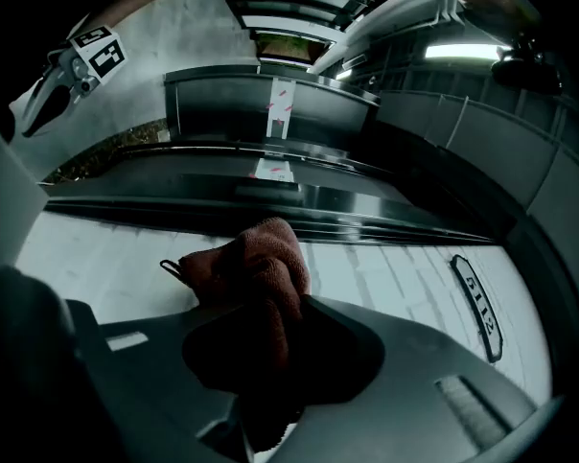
### distance camera the spot at pixel (349,267)
Report lengths in centimeters.
18.7 cm

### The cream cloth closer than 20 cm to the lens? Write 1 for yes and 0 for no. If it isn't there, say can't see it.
can't see it

### At what distance from the camera does the cloth appear? Report lengths in centimeters. If it isn't there, say can't see it.
9.8 cm

### Is the spot at pixel (298,144) set back farther from the camera than the spot at pixel (176,193)? Write 1 for yes and 0 for no.
1

